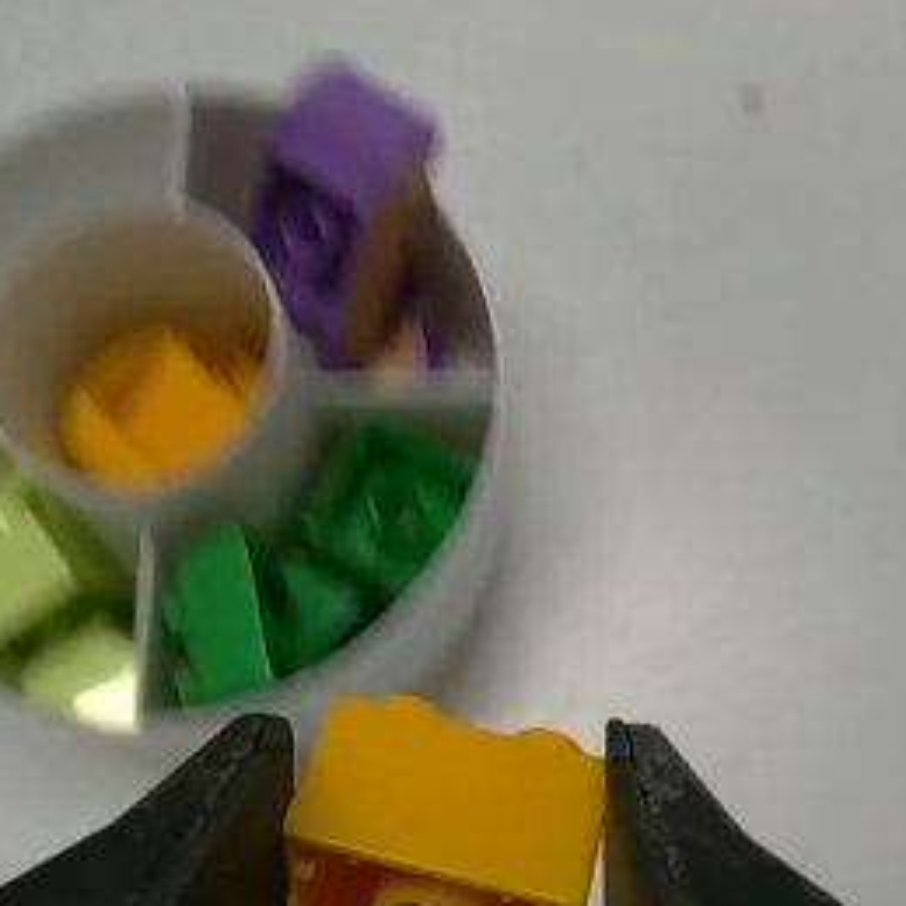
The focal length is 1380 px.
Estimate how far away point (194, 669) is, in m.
0.279
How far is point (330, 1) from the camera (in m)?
0.424
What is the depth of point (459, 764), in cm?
14.1
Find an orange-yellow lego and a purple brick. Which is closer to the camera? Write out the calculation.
Orange-yellow lego: at (442, 841), depth ≈ 13.6 cm
Purple brick: at (341, 194), depth ≈ 29.4 cm
Comparison: 13.6 < 29.4
Closer to the camera: orange-yellow lego
